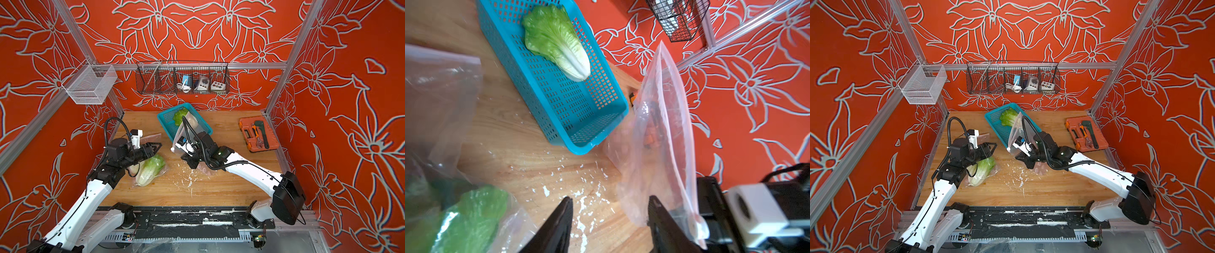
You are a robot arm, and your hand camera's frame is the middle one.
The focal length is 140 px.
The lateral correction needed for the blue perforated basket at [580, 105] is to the left.
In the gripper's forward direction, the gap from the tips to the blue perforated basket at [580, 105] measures 34 cm.
